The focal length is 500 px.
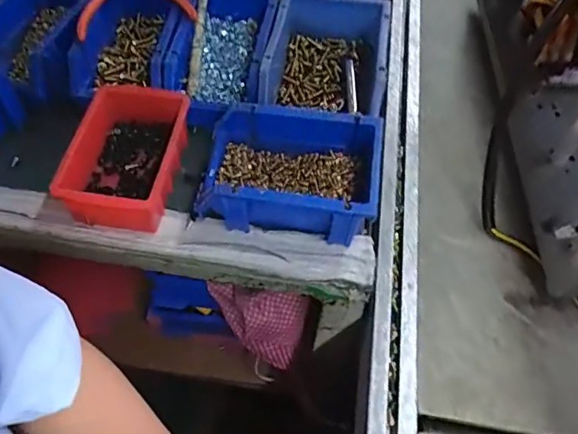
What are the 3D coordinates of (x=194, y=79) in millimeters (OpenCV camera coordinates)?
(-103, -149, 535)

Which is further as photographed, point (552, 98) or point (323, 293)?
point (552, 98)

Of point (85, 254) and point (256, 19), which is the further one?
point (256, 19)

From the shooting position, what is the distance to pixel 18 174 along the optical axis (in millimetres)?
499

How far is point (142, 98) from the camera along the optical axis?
49.8 centimetres

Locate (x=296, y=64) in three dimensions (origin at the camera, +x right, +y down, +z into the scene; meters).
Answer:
(0.008, -0.174, 0.569)

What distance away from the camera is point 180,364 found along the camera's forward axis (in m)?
0.757

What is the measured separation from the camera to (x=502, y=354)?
45.5 centimetres

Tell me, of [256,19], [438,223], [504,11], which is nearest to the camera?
[438,223]

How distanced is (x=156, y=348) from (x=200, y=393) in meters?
0.103

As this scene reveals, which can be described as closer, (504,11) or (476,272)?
(476,272)

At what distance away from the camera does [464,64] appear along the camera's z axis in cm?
65.2

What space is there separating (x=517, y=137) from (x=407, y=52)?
195mm

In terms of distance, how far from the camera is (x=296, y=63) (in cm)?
57.0

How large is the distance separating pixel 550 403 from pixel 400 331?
0.132 m

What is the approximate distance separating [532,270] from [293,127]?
0.266m

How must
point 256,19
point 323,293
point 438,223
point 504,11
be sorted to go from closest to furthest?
point 323,293 < point 438,223 < point 256,19 < point 504,11

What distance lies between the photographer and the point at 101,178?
49.7 cm

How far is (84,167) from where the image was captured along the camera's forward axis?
1.604ft

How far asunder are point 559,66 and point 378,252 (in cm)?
32.6

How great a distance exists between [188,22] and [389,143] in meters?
0.261

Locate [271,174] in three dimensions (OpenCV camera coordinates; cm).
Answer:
(-1.8, -4.2, 48.8)

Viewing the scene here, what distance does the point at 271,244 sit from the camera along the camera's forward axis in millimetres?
474
